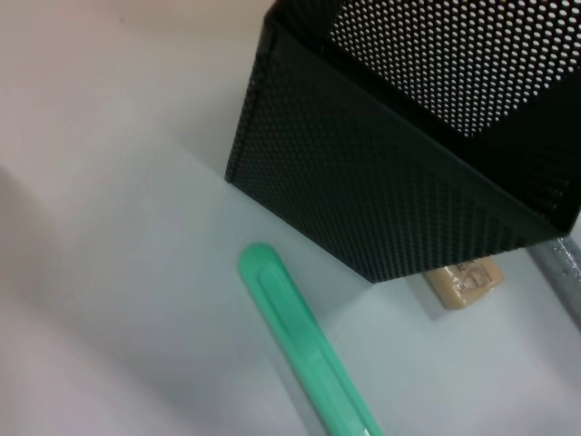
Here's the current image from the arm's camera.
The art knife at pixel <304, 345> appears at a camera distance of 201 millimeters.
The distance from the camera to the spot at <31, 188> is 202 millimeters.
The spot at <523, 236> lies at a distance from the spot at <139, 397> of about 138 millimeters.
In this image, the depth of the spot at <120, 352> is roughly 196 millimeters.
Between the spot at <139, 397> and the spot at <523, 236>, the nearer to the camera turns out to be the spot at <523, 236>.
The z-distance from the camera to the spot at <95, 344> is 195 millimeters.
